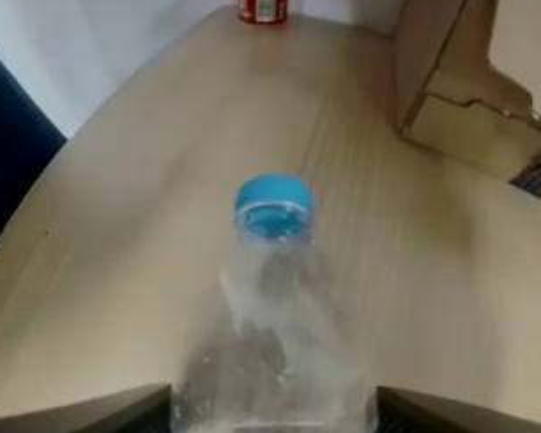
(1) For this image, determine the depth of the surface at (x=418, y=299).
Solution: around 0.192 m
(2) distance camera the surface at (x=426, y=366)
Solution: around 0.163 m
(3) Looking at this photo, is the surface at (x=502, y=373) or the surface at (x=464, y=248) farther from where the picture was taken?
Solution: the surface at (x=464, y=248)
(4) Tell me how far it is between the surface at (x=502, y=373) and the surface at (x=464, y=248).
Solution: around 0.120 m
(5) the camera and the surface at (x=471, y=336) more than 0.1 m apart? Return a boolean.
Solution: true
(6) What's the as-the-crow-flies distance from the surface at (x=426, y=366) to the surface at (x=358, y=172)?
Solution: around 0.188 m
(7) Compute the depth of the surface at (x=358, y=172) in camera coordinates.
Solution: around 0.263 m
